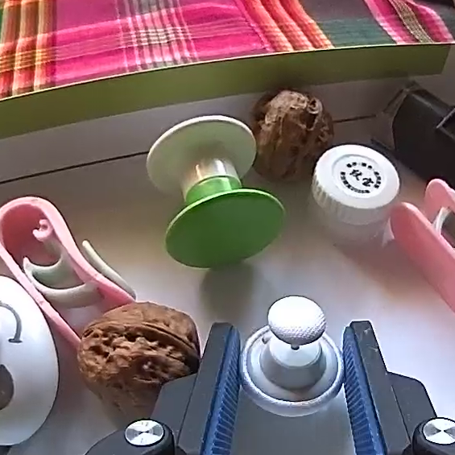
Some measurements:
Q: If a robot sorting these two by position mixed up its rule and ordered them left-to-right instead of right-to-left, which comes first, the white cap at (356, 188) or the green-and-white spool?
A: the green-and-white spool
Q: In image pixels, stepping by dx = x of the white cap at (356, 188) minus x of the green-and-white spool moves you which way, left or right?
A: right
